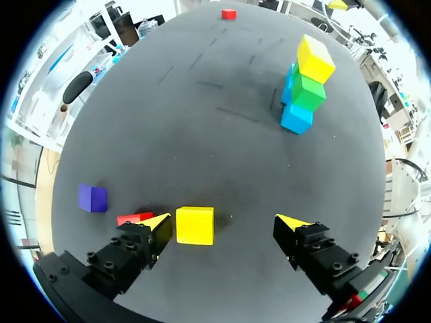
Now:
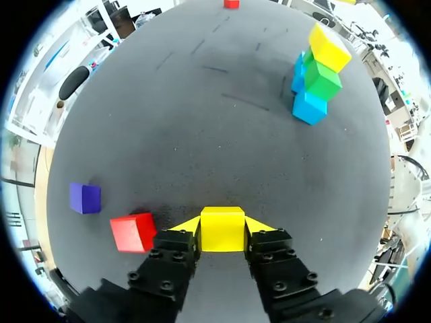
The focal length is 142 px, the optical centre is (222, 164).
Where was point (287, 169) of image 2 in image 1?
[274, 175]
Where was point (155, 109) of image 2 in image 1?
[157, 121]
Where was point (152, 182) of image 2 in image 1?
[154, 186]
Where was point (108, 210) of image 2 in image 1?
[113, 210]
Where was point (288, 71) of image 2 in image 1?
[279, 83]
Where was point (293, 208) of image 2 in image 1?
[280, 211]
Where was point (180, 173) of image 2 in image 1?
[178, 178]
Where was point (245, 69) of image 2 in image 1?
[238, 83]
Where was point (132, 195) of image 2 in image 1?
[136, 197]
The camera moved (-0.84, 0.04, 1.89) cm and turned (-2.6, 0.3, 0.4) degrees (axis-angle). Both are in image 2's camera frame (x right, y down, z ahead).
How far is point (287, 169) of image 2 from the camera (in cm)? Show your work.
In image 1: (274, 175)
Lens distortion: too large to triangulate
Estimated depth ≈ 13.0 cm
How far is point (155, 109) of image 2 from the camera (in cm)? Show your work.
In image 1: (157, 121)
Lens distortion: too large to triangulate
Estimated depth ≈ 13.5 cm
